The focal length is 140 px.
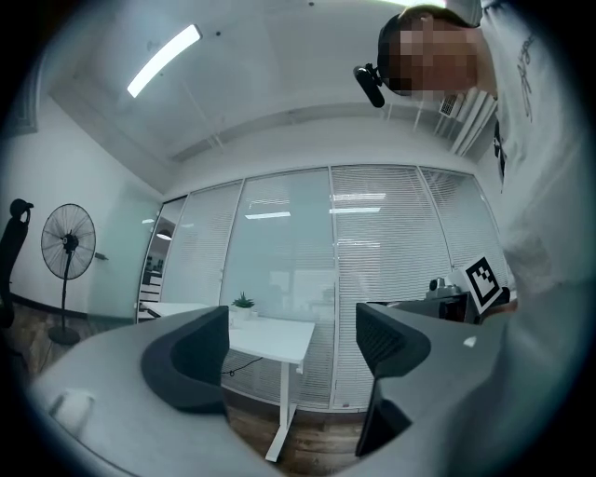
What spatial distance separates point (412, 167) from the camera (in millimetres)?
1286

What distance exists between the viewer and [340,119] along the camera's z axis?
1.787 meters

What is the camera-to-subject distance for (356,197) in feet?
4.211

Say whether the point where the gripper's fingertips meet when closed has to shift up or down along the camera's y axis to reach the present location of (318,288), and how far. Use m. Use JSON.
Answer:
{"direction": "down", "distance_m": 0.342}

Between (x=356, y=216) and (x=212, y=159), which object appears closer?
(x=356, y=216)

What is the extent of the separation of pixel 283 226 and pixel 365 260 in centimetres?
78.3

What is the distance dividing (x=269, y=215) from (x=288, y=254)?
1.522ft

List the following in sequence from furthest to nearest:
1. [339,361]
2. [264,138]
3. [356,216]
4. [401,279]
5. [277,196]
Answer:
[264,138] > [277,196] > [356,216] > [401,279] > [339,361]

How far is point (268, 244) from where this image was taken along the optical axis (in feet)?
4.236

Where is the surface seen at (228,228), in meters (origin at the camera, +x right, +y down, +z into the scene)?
(-0.763, -0.107, 1.460)

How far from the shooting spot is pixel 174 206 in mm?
2018

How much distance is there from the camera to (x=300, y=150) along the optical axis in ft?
5.451

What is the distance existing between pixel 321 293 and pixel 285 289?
298 millimetres

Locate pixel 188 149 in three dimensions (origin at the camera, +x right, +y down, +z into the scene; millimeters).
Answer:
(-2220, -1811, 2150)

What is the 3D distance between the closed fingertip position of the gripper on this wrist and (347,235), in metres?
1.141

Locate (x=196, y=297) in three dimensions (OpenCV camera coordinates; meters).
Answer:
(-1.060, 0.625, 1.232)

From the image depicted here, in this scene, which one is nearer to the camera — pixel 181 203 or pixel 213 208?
pixel 213 208

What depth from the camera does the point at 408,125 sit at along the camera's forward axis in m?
1.534

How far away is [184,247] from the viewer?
1.509 meters

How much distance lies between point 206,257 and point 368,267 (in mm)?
1606

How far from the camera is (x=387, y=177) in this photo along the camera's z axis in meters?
1.300

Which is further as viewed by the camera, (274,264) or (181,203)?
(181,203)

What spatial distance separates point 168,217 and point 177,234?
0.875 metres

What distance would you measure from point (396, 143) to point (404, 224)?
123.7cm

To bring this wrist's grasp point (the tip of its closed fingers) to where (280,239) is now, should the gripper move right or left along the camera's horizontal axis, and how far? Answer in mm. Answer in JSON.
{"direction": "left", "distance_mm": 164}

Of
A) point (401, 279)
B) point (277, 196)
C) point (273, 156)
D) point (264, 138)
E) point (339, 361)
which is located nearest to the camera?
point (339, 361)

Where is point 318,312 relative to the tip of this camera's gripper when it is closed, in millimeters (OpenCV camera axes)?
(147, 518, 893)
